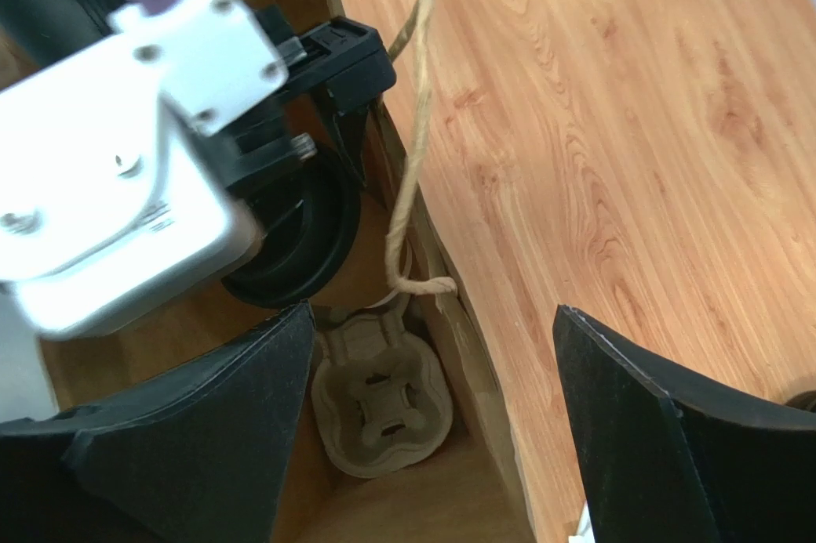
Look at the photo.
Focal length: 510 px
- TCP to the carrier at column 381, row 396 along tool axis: 106mm
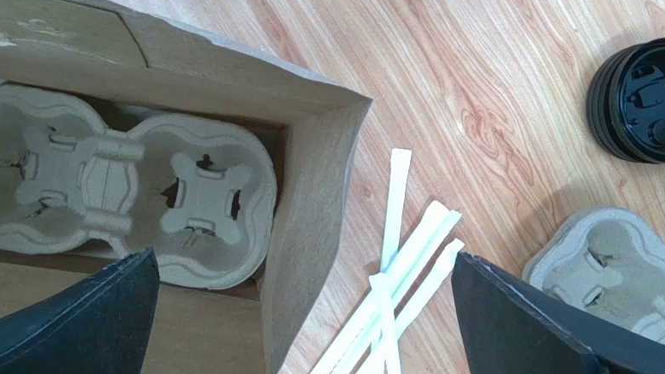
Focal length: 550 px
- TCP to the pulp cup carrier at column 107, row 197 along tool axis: 156mm
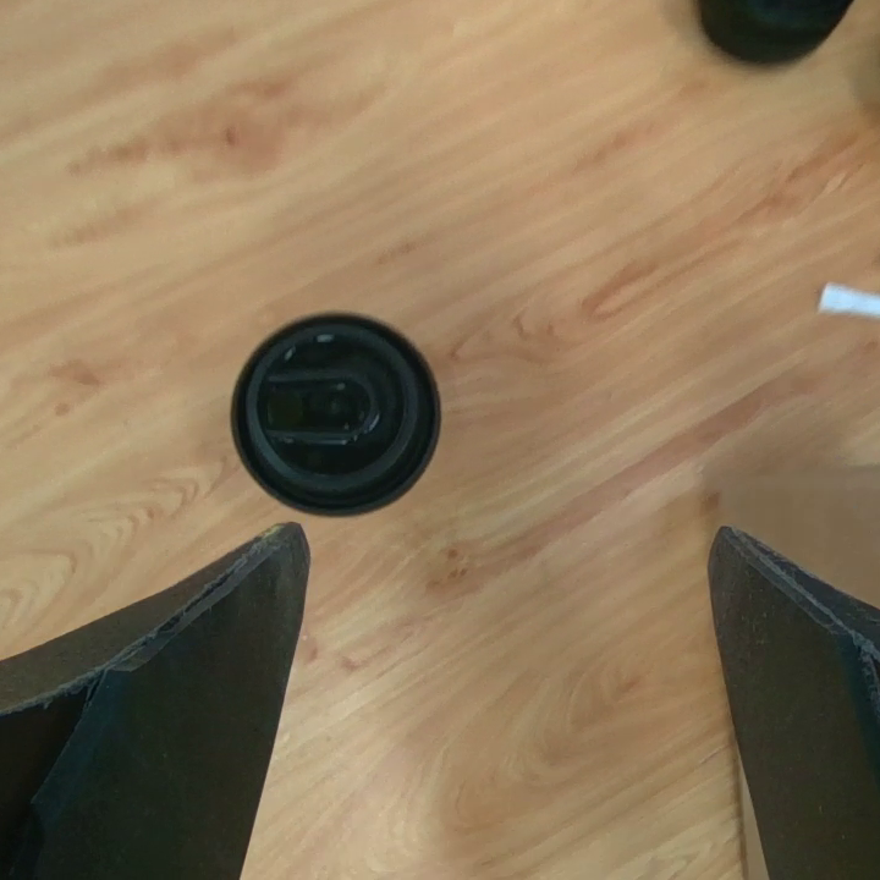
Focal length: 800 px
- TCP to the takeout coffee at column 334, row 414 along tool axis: 140mm
